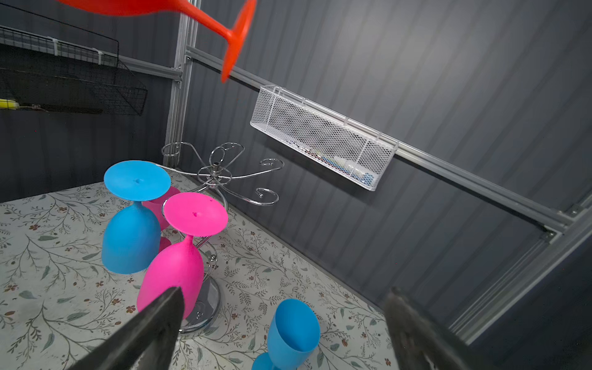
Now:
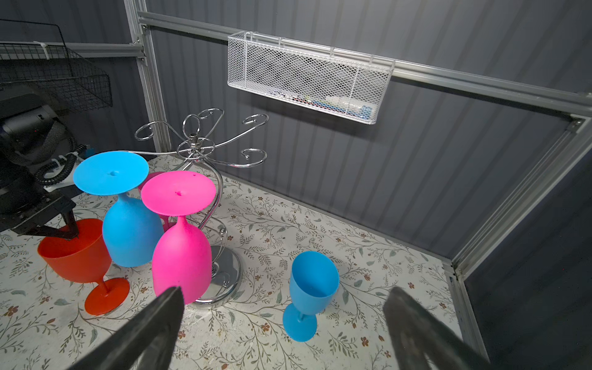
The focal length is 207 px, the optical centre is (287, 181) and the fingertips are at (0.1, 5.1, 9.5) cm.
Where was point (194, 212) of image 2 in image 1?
[205, 235]
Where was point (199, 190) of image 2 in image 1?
[214, 216]
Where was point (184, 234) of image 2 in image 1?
[186, 252]
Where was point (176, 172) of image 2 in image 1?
[196, 194]
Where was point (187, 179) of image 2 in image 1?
[205, 202]
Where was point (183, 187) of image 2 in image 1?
[201, 209]
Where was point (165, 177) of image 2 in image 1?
[187, 196]
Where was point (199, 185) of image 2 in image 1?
[214, 211]
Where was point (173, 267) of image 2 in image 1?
[165, 284]
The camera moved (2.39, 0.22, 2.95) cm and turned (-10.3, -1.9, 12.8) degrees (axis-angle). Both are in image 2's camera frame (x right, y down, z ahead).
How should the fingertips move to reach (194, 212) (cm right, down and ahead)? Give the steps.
In image 1: (205, 235)
Lens distortion: small
Without the rotation = (205, 235) rotated by (10.3, 1.9, -12.8) degrees = (225, 212)
Parallax in x = 225 - 194 = 31 px
Pixels from centre = 225 - 287 = -62 px
Depth = (focal length × move right - pixels from centre × move ahead) / parallax = (207 × 2.39 - (-62) × 2.95) / 31 = (494.73 - (-182.9)) / 31 = 677.63 / 31 = 21.9 cm
Right of the camera ≈ -9.8 cm
Down from the camera ≈ 3.0 cm
Offset = (right, down, depth) - fingertips = (-9.8, 3.0, 21.9) - (0.1, 5.1, 9.5) = (-9.9, -2.1, 12.4) cm
Between the fingers? no
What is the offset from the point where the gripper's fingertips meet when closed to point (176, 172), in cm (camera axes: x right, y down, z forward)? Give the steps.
In image 1: (196, 194)
Lens distortion: small
Without the rotation = (196, 194) rotated by (10.3, 1.9, -12.8) degrees = (205, 176)
Parallax in x = 205 - 176 = 29 px
Pixels from centre = 205 - 287 = -82 px
Depth = (focal length × move right - pixels from centre × move ahead) / parallax = (207 × 2.39 - (-82) × 2.95) / 29 = (494.73 - (-241.9)) / 29 = 736.63 / 29 = 25.4 cm
Right of the camera = (x - centre x) × depth / focal length = (176 - 287) × 25.4 / 207 = -13.6 cm
Down from the camera = (y - centre y) × depth / focal length = (172 - 181) × 25.4 / 207 = -1.1 cm
Offset = (right, down, depth) - fingertips = (-13.6, -1.1, 25.4) - (0.1, 5.1, 9.5) = (-13.7, -6.2, 15.9) cm
Between the fingers? no
